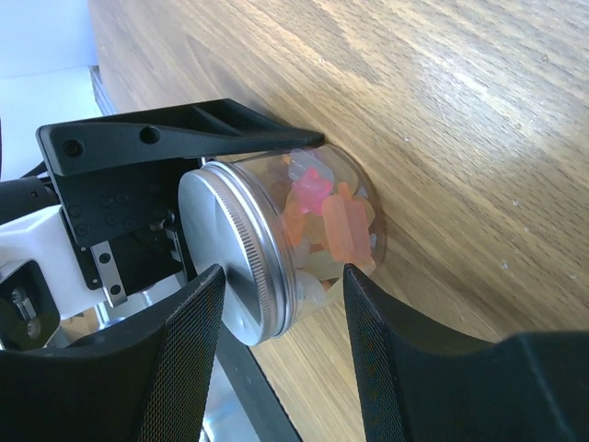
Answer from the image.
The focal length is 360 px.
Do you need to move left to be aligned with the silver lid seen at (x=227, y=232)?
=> Yes.
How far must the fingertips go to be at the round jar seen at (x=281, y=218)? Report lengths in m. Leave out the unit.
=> 0.025
